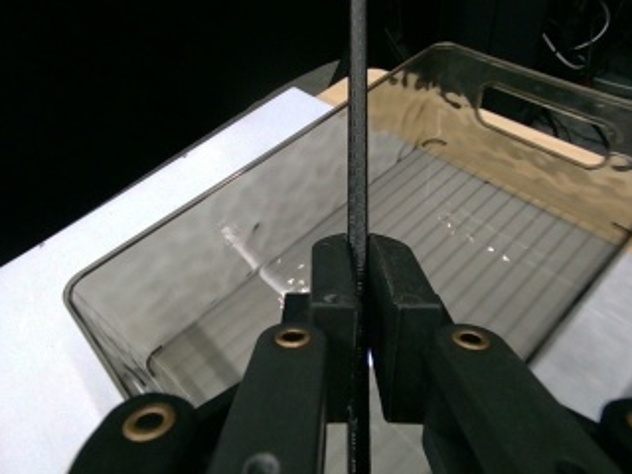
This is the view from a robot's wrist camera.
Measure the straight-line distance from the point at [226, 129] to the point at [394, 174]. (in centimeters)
15.6cm

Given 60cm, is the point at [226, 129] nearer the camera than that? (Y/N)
Y

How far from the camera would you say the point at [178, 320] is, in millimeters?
244mm

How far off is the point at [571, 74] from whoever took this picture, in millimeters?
1263mm

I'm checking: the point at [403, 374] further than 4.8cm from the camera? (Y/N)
Y

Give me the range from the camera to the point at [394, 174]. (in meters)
0.307m

